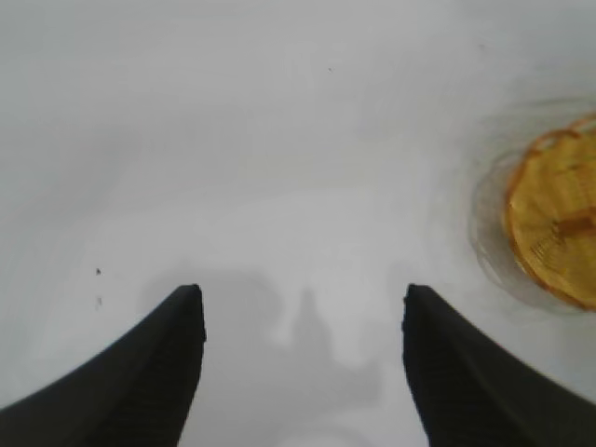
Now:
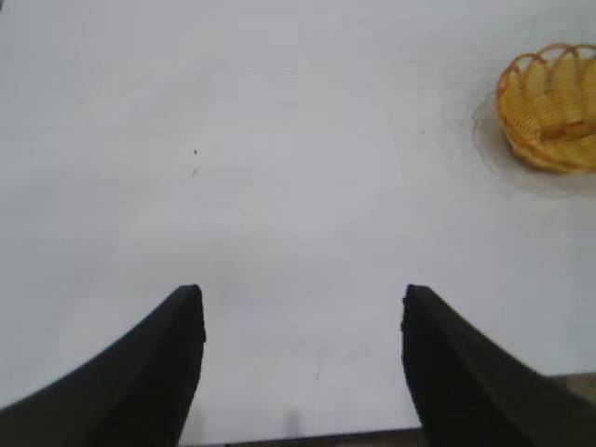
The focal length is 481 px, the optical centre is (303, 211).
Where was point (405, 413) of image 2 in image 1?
out of view
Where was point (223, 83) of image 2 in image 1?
[130, 154]
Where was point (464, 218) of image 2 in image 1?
hidden
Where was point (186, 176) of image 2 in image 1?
[90, 311]
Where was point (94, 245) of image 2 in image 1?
out of view
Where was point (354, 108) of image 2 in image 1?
[311, 187]
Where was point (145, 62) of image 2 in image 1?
[19, 124]
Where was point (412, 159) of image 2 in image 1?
[387, 267]
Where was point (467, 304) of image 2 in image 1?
out of view
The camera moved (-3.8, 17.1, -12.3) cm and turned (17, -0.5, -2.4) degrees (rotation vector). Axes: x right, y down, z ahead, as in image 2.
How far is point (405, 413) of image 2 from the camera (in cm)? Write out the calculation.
Same point in image 1: out of view, so can't triangulate
Depth ≈ 31.4 cm
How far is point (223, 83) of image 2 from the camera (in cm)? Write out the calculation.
Same point in image 1: (130, 154)
Lens distortion: small
Without the rotation = (130, 154) rotated by (-17, 0.5, 2.4) degrees = (133, 291)
Disparity in y = 291 - 83 = 208 px
Pixels from centre = 291 - 211 = 80 px
Depth = (focal length × move down - pixels from centre × move ahead) / disparity = (481 × 17.1 - 80 × (-12.3)) / 208 = (8225.1 - (-984)) / 208 = 9209.1 / 208 = 44.3 cm
